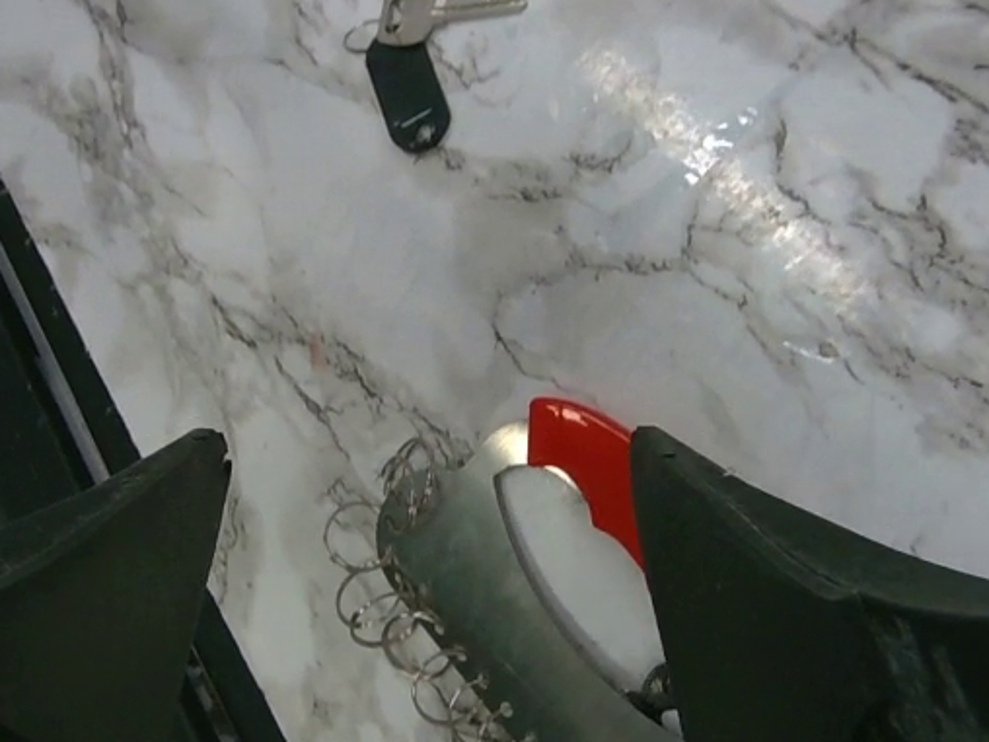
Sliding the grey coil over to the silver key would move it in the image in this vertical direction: up.
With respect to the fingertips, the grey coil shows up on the left side of the frame.
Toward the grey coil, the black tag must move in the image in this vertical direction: down.
